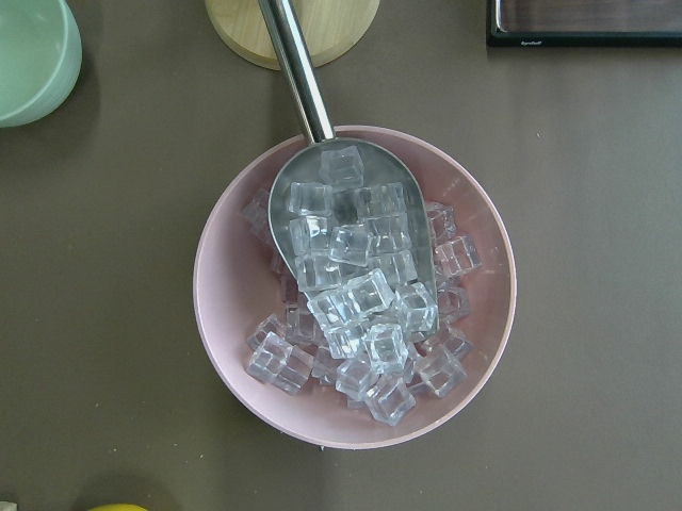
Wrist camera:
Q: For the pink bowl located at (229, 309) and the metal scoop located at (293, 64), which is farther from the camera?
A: The pink bowl.
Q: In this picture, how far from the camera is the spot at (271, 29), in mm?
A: 282 mm.
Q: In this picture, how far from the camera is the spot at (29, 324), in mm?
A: 416 mm.
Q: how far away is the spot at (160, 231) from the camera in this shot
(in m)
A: 0.413 m.
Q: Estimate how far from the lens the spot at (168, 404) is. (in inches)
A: 15.9 in.
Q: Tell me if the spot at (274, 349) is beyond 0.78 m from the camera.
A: No.
